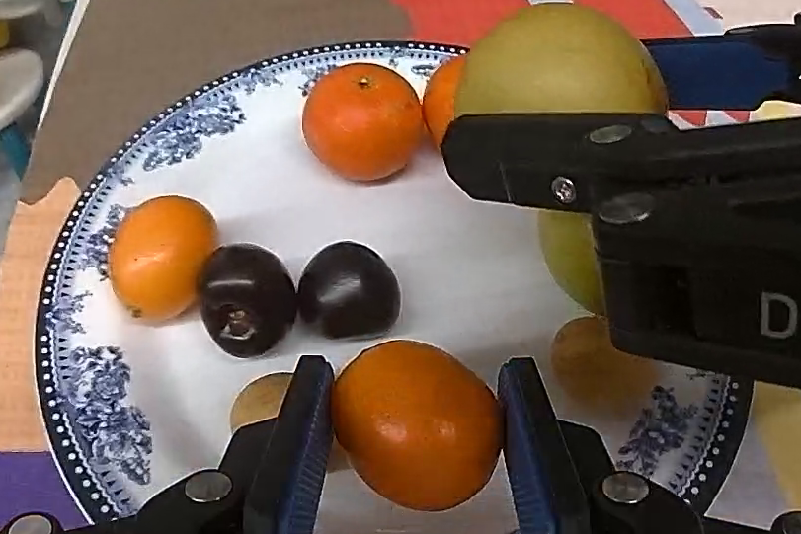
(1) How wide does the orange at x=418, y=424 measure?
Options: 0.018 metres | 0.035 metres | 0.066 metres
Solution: 0.035 metres
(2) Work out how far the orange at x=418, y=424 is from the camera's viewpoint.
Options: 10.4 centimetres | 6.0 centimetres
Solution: 10.4 centimetres
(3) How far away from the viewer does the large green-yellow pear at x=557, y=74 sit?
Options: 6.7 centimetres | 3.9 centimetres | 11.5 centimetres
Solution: 11.5 centimetres
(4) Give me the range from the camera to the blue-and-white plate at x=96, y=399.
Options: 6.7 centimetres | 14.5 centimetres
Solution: 14.5 centimetres
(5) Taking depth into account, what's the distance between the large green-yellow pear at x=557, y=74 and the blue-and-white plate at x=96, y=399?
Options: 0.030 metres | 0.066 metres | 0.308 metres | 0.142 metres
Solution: 0.142 metres
